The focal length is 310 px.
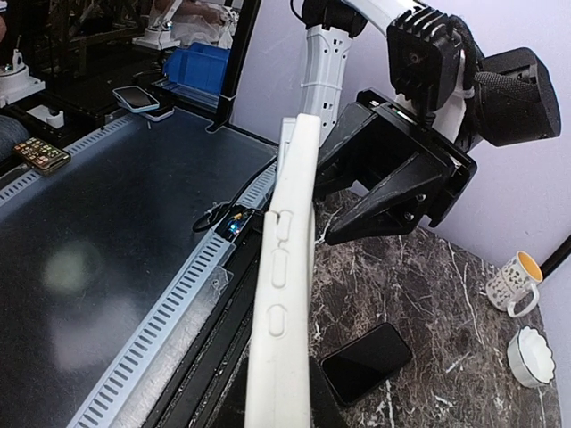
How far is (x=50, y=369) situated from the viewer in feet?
0.821

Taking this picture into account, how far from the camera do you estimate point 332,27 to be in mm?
399

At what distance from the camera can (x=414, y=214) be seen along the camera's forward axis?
0.188m

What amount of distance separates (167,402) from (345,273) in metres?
0.344

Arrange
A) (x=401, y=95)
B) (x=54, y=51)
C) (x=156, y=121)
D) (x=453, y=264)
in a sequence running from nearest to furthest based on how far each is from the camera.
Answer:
1. (x=401, y=95)
2. (x=453, y=264)
3. (x=156, y=121)
4. (x=54, y=51)

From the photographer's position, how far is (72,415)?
227mm

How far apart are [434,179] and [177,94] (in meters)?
0.803

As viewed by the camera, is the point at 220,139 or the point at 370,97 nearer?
the point at 370,97

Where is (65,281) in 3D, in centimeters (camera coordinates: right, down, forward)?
(-28.2, 8.9, 33.5)

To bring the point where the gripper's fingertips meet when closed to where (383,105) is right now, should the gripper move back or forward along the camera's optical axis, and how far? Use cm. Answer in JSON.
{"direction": "forward", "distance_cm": 9.7}

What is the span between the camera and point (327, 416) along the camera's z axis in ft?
0.199

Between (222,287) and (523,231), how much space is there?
77.2cm

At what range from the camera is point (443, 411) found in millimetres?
346

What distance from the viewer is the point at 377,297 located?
0.483m

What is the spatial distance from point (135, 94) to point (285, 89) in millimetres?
386

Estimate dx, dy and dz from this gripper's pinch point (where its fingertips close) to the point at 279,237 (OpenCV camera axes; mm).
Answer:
(0, -46, -16)

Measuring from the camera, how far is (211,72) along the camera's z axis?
2.643 ft

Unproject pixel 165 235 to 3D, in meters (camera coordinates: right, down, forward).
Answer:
(-0.171, 0.032, 0.448)

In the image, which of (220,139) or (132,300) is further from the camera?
(220,139)

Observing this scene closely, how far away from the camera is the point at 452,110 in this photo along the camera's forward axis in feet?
0.531

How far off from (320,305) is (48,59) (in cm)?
328.8

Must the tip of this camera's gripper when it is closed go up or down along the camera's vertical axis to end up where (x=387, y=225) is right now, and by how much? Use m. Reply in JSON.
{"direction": "up", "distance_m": 0.045}

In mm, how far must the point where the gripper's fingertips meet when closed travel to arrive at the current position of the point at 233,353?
286

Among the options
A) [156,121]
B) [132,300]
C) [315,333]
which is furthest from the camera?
[156,121]

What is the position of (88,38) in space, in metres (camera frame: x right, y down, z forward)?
(-2.115, -1.977, 2.588)

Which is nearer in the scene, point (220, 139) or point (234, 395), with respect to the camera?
point (234, 395)

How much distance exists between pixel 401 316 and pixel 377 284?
0.072 m
